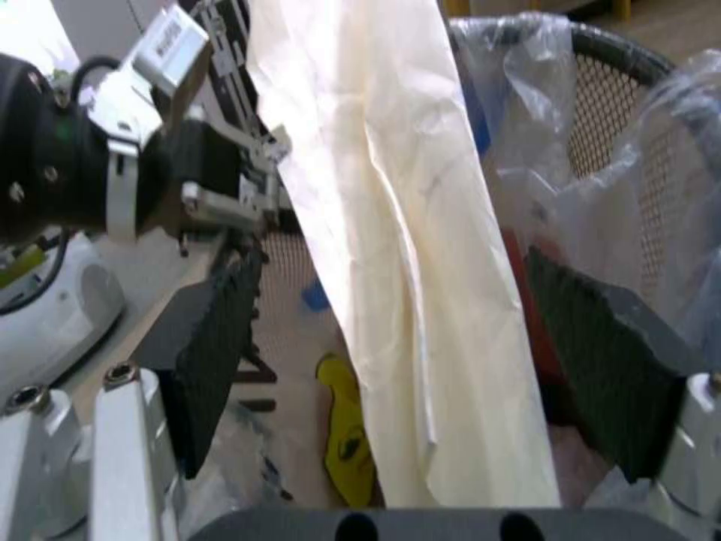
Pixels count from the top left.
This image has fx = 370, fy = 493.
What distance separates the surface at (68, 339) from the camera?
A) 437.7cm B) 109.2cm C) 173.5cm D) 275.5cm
B
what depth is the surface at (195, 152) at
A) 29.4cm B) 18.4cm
B
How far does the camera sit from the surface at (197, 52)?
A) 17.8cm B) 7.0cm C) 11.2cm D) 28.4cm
A
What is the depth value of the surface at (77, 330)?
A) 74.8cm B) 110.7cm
B
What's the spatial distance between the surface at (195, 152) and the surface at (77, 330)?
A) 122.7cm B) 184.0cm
A
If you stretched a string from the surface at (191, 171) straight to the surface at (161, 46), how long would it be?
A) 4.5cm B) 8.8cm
A
